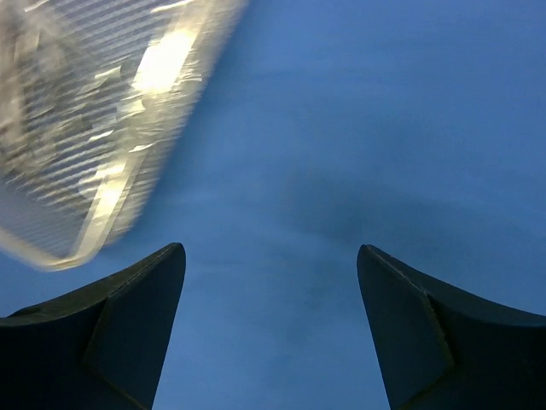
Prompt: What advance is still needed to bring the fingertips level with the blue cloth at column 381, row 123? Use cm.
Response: Approx. 12.4 cm

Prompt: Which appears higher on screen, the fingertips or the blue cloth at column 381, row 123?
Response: The blue cloth at column 381, row 123

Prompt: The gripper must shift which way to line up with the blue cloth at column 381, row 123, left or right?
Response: Right

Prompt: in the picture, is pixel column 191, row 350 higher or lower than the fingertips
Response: Lower

